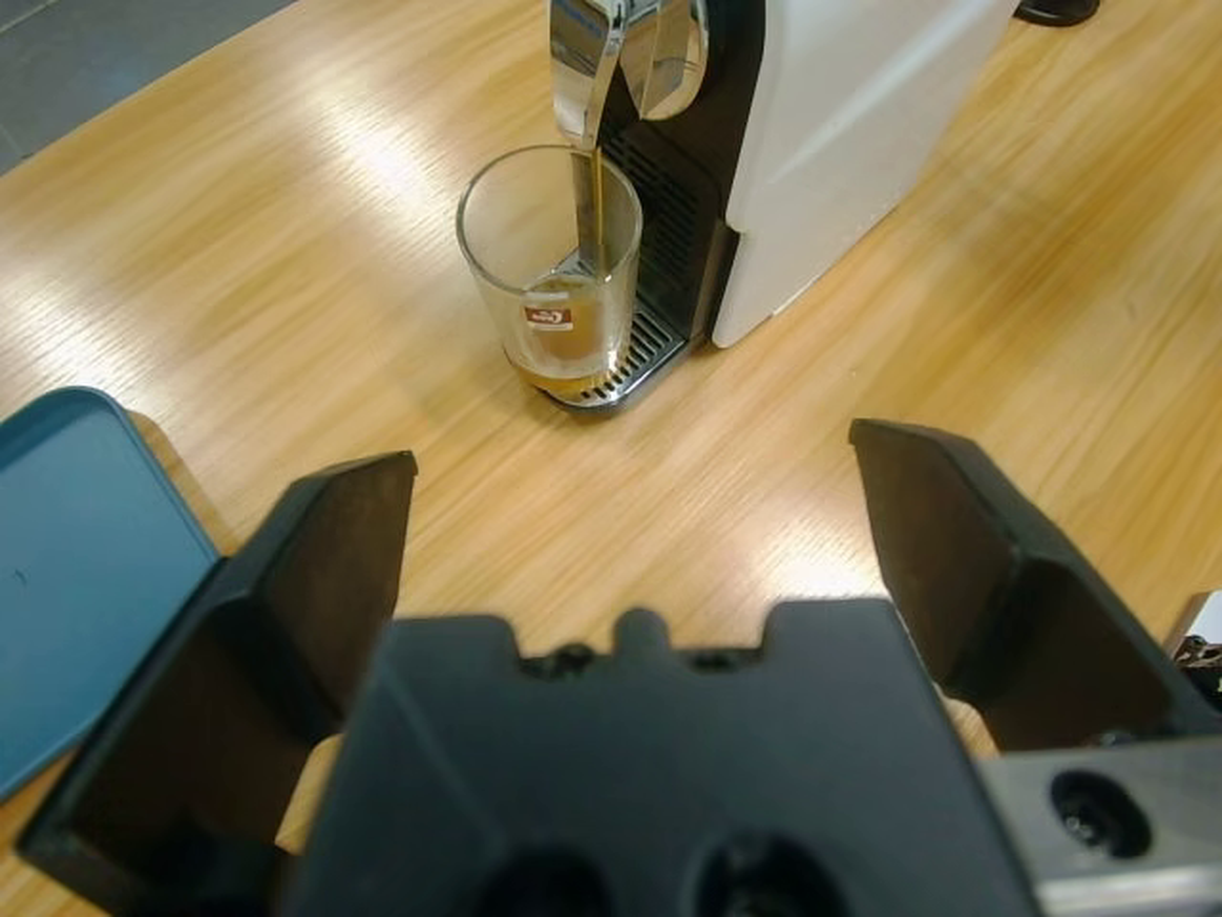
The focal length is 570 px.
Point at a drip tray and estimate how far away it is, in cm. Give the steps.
Position in the image: (655, 344)
Edge pixels: (581, 410), (666, 321)
Size in the image = √((666 - 581)² + (410 - 321)²) = 123 px
Real size ≈ 6.7 cm
Distance from the camera = focal length × real size / size in the image = 570 × 6.7 / 123 = 31.0 cm
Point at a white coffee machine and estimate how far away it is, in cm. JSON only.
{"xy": [770, 125], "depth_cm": 17.7}
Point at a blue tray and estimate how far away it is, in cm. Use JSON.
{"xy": [104, 549], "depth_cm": 27.7}
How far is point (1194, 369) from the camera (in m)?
0.332
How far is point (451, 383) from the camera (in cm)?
31.5
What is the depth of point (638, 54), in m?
0.168
